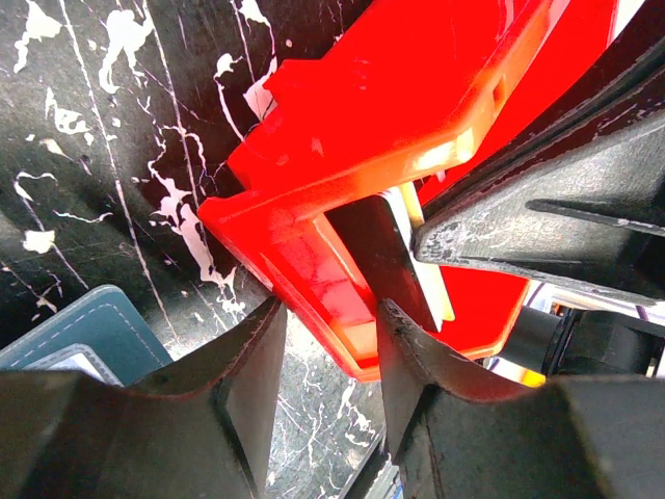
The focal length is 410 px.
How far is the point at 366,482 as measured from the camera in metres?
0.31

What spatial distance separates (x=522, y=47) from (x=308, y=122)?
5.7 cm

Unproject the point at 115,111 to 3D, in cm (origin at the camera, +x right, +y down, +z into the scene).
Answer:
(-5.7, -3.7, 10.4)

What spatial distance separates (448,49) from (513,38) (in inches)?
0.64

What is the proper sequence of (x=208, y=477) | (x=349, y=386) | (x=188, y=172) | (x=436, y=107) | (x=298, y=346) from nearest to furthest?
(x=208, y=477) < (x=436, y=107) < (x=188, y=172) < (x=298, y=346) < (x=349, y=386)

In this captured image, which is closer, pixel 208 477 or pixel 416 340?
pixel 208 477

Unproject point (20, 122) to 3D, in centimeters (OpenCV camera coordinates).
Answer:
(-7.0, -2.9, 9.0)

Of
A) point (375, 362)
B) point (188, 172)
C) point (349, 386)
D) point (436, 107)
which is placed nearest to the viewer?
point (436, 107)

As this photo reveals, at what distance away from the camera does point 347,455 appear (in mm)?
271

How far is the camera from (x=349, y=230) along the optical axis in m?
0.12

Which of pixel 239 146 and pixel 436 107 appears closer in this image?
pixel 436 107

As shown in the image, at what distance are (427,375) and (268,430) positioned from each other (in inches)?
2.17

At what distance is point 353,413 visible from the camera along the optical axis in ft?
0.85

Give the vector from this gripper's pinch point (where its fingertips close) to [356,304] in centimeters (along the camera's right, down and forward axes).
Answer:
(1.0, -0.2, -1.1)

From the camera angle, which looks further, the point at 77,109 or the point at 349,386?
the point at 349,386

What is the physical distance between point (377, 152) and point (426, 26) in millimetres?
59

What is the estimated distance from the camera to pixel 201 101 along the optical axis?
12.1cm

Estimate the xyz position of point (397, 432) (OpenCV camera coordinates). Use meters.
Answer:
(0.015, 0.043, 0.097)

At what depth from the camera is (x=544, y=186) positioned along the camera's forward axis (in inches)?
4.34

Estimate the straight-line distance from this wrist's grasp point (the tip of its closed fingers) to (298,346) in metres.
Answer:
0.05

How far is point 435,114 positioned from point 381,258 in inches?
2.06

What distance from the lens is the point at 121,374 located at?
0.349 feet

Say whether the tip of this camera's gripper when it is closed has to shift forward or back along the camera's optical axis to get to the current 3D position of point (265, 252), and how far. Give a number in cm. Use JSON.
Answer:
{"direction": "back", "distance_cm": 3.3}

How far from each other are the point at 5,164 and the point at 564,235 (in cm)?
14.7

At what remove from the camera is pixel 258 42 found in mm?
131

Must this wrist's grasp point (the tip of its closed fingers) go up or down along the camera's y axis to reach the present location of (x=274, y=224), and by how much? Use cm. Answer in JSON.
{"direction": "up", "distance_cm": 2.7}

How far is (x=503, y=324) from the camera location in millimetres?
169
